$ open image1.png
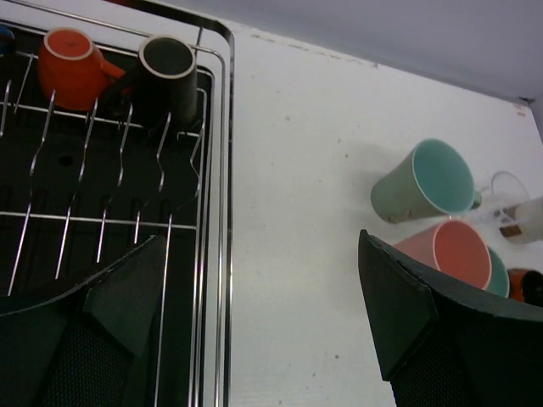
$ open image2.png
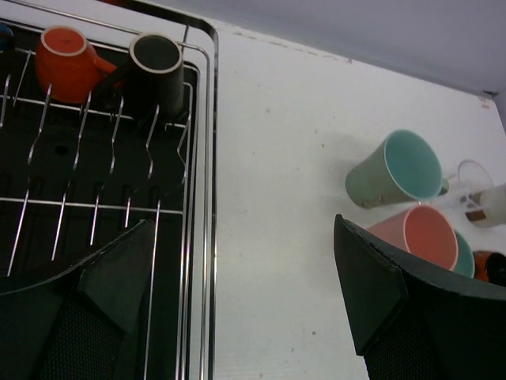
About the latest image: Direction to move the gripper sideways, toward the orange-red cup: left.
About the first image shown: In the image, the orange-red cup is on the left.
